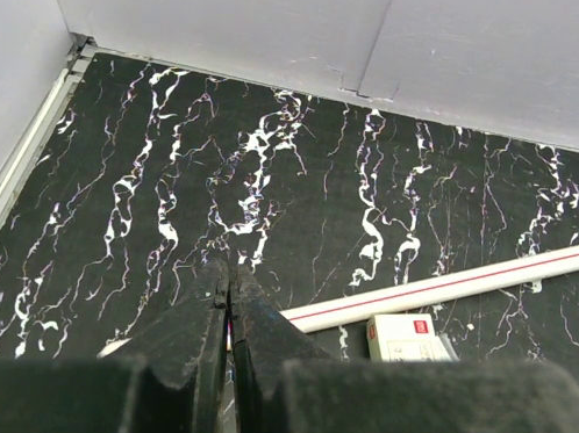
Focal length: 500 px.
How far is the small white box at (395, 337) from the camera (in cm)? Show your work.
Actual size ≈ 6.2 cm
Edge pixels: (367, 337), (437, 337)
Size in pixels = 437 − 367 = 70 px
Depth = focal length × actual size ÷ size in pixels = 500 × 6.2 ÷ 70 = 44.3 cm
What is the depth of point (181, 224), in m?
0.55
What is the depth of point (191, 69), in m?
0.66
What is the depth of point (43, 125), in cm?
61.8
